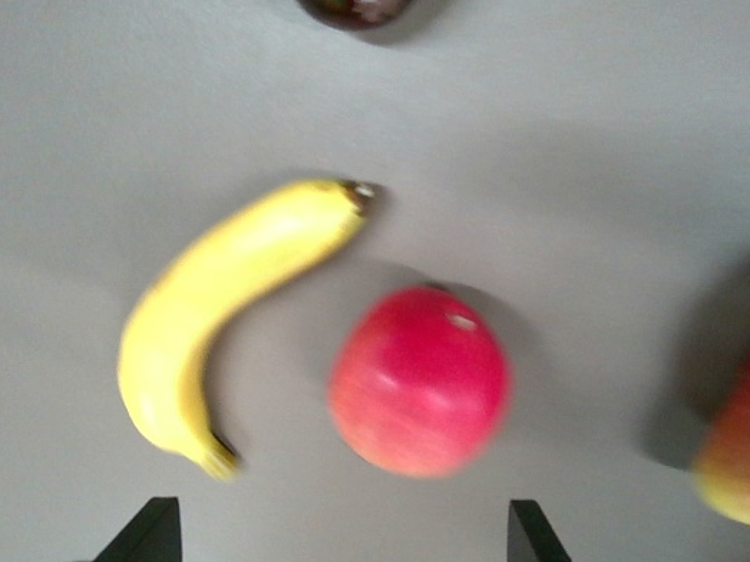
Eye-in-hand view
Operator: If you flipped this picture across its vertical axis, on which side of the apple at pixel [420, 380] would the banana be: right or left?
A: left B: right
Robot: B: right
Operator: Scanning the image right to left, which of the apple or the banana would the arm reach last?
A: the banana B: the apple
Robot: A: the banana
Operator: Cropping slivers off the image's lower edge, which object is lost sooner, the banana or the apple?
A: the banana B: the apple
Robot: B: the apple
